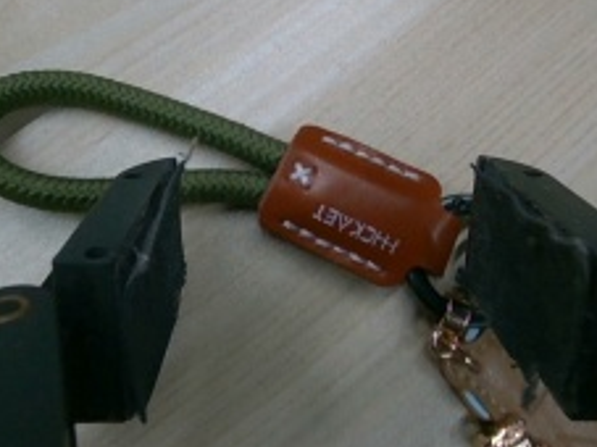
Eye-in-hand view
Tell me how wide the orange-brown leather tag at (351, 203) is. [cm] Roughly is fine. 2 cm.
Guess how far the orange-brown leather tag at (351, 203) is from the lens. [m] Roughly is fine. 0.11 m.
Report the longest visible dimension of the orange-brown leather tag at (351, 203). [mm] 37 mm.
